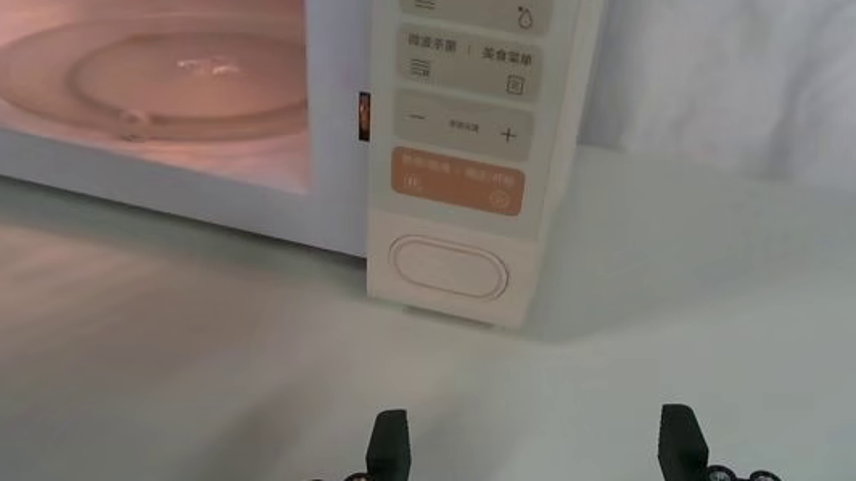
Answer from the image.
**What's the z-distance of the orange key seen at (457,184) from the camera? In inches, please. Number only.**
10.8

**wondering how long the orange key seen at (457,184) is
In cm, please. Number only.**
5.8

